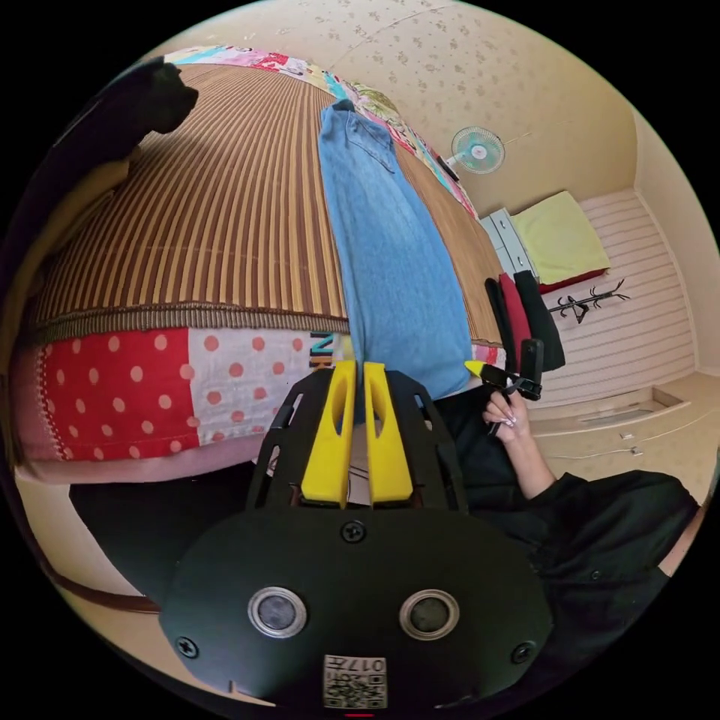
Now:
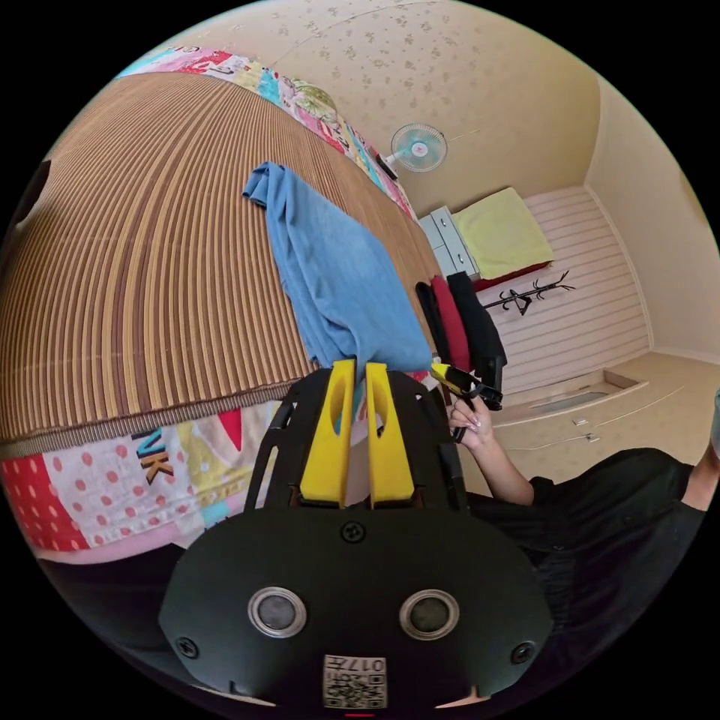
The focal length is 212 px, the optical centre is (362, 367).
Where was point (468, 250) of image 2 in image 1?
[527, 253]
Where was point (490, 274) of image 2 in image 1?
[549, 279]
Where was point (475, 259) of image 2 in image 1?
[535, 262]
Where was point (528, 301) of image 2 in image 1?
[585, 308]
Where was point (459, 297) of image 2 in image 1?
[524, 295]
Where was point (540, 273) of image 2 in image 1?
[597, 280]
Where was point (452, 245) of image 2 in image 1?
[512, 247]
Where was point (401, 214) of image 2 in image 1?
[467, 214]
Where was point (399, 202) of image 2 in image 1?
[464, 203]
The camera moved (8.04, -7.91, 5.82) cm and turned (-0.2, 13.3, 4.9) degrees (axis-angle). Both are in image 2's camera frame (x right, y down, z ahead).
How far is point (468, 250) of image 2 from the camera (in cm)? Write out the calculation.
Match in image 1: (527, 253)
Lens distortion: too large to triangulate
Depth by eye ≈ 207.1 cm
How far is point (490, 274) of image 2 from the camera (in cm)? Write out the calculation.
Match in image 1: (549, 279)
Lens distortion: too large to triangulate
Depth by eye ≈ 212.6 cm
